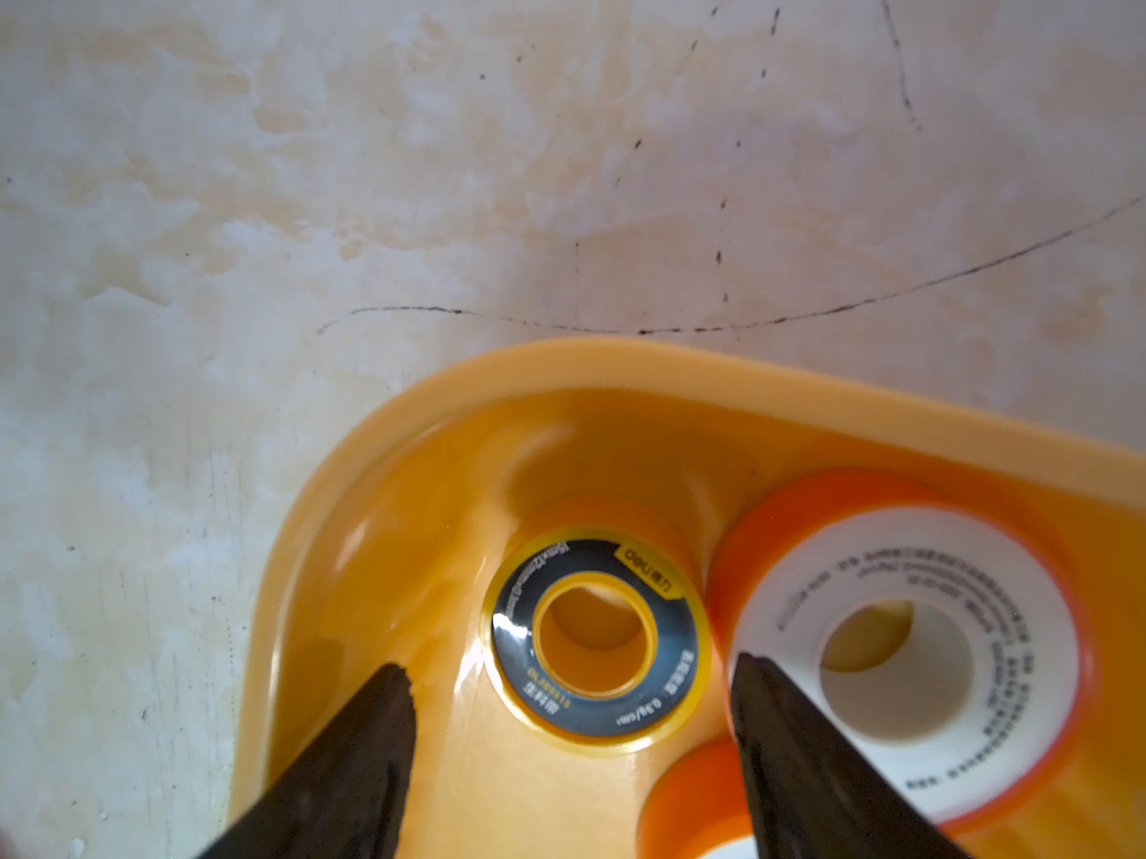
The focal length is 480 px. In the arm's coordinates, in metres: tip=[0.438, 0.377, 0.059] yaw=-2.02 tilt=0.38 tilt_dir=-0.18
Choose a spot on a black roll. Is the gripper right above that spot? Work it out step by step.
Black roll: at (595, 642)
Going straight down, the gripper lands at: (585, 640)
Gap right in the picture ≈ 0.003 m
Gap up in the picture ≈ -0.001 m
Picture right, in the arm's axes = (cos(yaw), sin(yaw)) = (cos(-2.02), sin(-2.02)) = (-0.434, -0.901)
Picture up, in the arm's axes = (-sin(yaw), cos(yaw)) = (0.901, -0.434)
Move = gap right · picture right + gap up · picture up = 0.003 · (-0.434, -0.901) + (-0.001) · (0.901, -0.434) = (-0.002, -0.002) m
New position = tip + move = (0.438, 0.377) + (-0.002, -0.002) = (0.436, 0.375) m
Distance to move = √((-0.002)² + (-0.002)²) = 0.003 m
Lined up (within 0.02 m)? 0.003 < 0.02, so yes
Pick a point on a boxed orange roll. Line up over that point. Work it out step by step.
Boxed orange roll: at (908, 653)
Going straight down, the gripper lands at: (585, 640)
Gap right in the picture ≈ 0.074 m
Gap up in the picture ≈ -0.001 m
Picture right, in the arm's axes = (cos(yaw), sin(yaw)) = (cos(-2.02), sin(-2.02)) = (-0.434, -0.901)
Picture up, in the arm's axes = (-sin(yaw), cos(yaw)) = (0.901, -0.434)
Move = gap right · picture right + gap up · picture up = 0.074 · (-0.434, -0.901) + (-0.001) · (0.901, -0.434) = (-0.033, -0.066) m
New position = tip + move = (0.438, 0.377) + (-0.033, -0.066) = (0.405, 0.311) m
Distance to move = √((-0.033)² + (-0.066)²) = 0.074 m
Lined up to begin with (within 0.02 m)? 0.074 ≥ 0.02, so no
